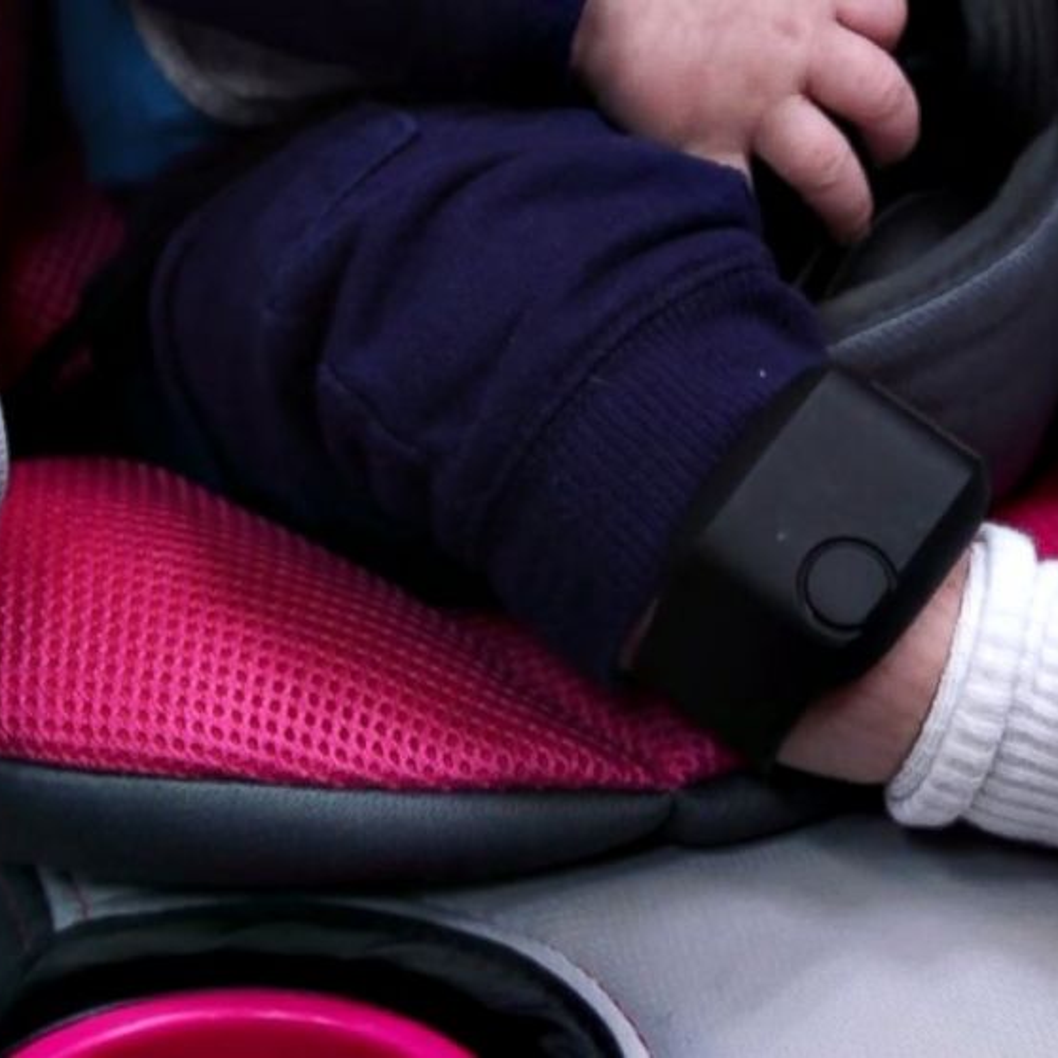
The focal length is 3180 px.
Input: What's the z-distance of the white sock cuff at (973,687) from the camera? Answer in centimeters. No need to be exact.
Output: Roughly 55 centimeters from the viewpoint.
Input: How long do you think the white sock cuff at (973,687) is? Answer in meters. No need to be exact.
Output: I make the white sock cuff at (973,687) about 0.05 meters.
